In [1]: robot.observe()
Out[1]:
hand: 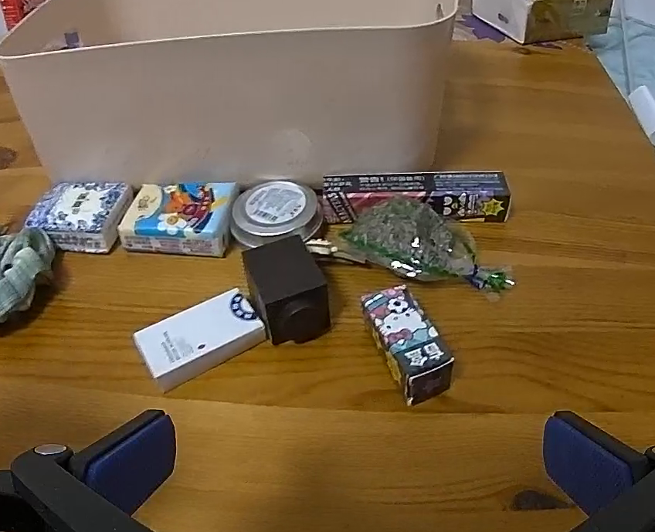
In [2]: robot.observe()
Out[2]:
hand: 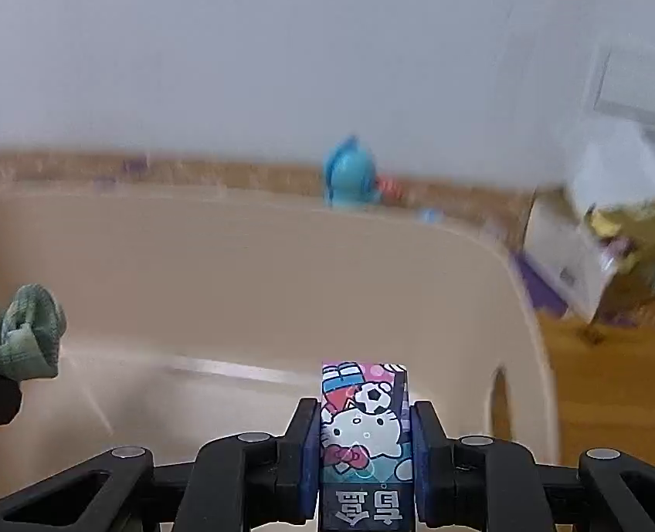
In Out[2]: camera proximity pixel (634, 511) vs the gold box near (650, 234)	pixel (634, 511)
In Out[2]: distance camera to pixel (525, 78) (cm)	49.5
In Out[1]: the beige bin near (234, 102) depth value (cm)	30.9
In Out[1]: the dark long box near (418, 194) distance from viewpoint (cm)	32.9
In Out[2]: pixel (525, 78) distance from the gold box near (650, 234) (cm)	19.6
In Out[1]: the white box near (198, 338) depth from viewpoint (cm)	27.3
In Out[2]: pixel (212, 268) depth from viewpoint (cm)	31.3
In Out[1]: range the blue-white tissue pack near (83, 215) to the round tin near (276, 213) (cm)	12.2
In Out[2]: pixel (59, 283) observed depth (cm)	33.4
